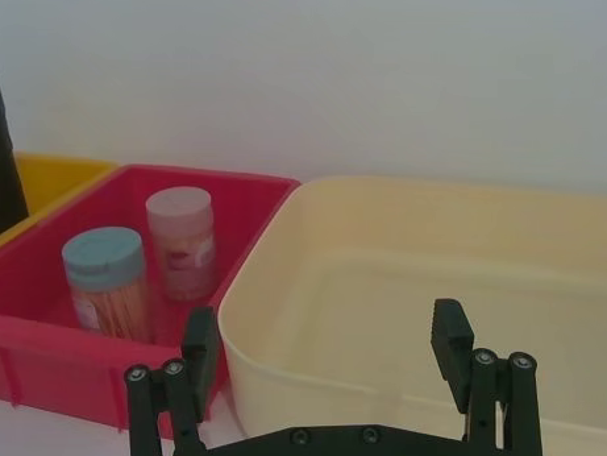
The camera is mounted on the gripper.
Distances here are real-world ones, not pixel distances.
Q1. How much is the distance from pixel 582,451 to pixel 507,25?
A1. 334 mm.

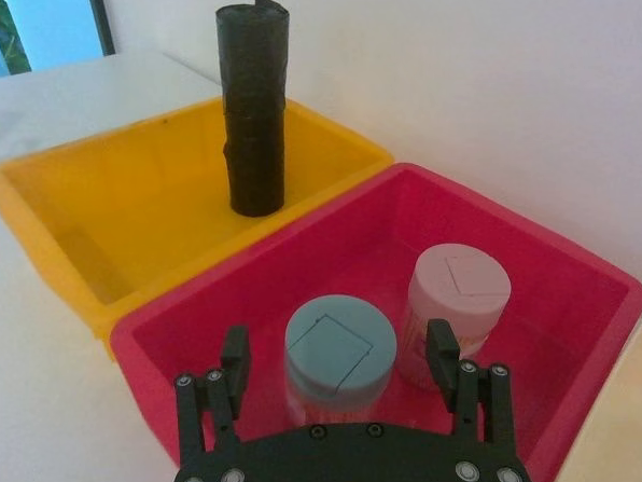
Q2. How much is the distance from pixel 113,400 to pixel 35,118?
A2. 389 mm.

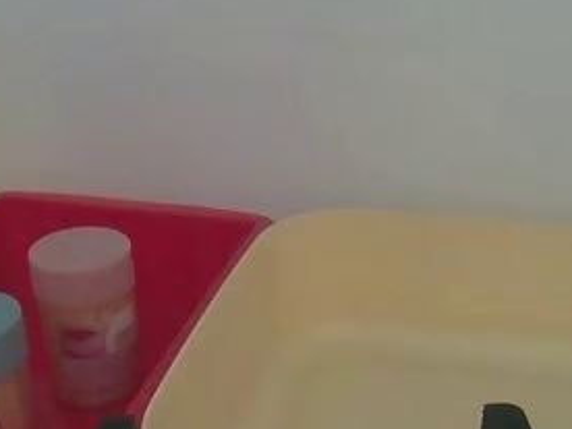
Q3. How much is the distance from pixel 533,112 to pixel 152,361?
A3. 254 mm.

